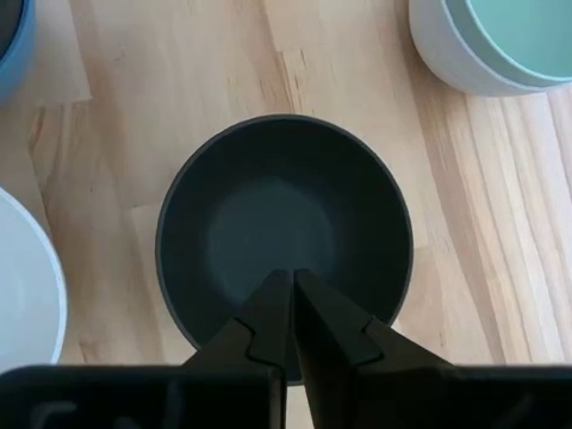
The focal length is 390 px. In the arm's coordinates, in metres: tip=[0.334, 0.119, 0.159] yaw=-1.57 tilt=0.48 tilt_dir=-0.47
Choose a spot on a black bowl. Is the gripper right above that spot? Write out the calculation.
Black bowl: at (284, 201)
Where the gripper would land: (222, 258)
Gap right in the image ≈ 0.043 m
Gap up in the image ≈ 0.039 m
Image right, in the arm's axes = (cos(yaw), sin(yaw)) = (cos(-1.57), sin(-1.57)) = (0.001, -1.000)
Image up, in the arm's axes = (-sin(yaw), cos(yaw)) = (1.000, 0.001)
Move = gap right × image right + gap up × image up = 0.043 × (0.001, -1.000) + 0.039 × (1.000, 0.001) = (0.039, -0.043) m
Goal = tip + move = (0.334, 0.119) + (0.039, -0.043) = (0.373, 0.076) m
Length of the move = √(0.039² + (-0.043)²) = 0.058 m
Lined up (within 0.02 m)? 0.058 ≥ 0.02, so no
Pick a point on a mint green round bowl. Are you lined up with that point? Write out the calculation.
Mint green round bowl: at (546, 42)
Where the gripper would land: (222, 258)
Gap right in the image ≈ 0.246 m
Gap up in the image ≈ 0.167 m
Image right, in the arm's axes = (cos(yaw), sin(yaw)) = (cos(-1.57), sin(-1.57)) = (0.001, -1.000)
Image up, in the arm's axes = (-sin(yaw), cos(yaw)) = (1.000, 0.001)
Move = gap right × image right + gap up × image up = 0.246 × (0.001, -1.000) + 0.167 × (1.000, 0.001) = (0.167, -0.246) m
Goal = tip + move = (0.334, 0.119) + (0.167, -0.246) = (0.501, -0.127) m
Length of the move = √(0.167² + (-0.246)²) = 0.297 m
Lined up (within 0.02 m)? 0.297 ≥ 0.02, so no
